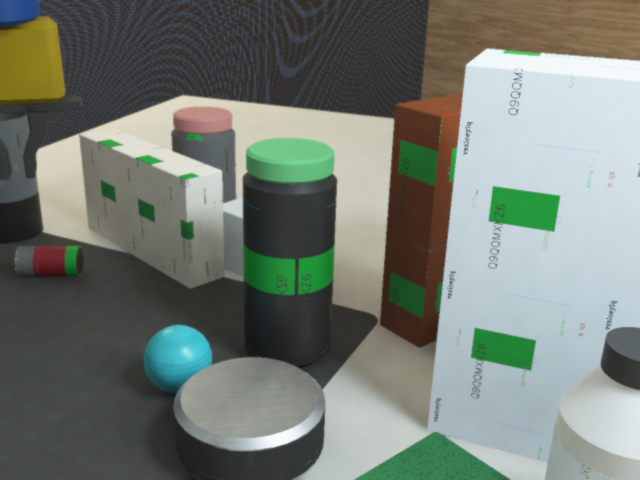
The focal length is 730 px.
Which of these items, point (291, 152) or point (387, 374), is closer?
point (291, 152)

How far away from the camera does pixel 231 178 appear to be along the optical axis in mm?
739

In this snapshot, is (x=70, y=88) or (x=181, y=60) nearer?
(x=70, y=88)

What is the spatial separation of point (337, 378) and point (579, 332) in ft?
0.558

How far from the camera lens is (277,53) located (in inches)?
155.27

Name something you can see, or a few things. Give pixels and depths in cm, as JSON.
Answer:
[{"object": "ball", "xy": [176, 357], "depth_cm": 44.4}, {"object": "battery", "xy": [49, 261], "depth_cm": 60.1}]

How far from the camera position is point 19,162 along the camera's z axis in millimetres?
658

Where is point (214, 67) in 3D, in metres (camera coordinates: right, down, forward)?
(-0.544, -0.889, 3.751)

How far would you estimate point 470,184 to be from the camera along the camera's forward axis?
37.5 centimetres

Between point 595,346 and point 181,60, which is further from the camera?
point 181,60

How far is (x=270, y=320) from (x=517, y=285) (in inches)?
6.59

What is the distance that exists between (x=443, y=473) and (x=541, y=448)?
8.4 cm

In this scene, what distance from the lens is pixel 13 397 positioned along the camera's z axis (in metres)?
0.458

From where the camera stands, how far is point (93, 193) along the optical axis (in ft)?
2.249

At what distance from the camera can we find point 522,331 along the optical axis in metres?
0.393

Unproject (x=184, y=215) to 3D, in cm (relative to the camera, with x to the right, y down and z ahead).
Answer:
(-10.8, -1.9, 57.8)

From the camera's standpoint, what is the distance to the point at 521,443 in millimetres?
418

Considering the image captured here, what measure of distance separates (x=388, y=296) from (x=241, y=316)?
11.5 cm
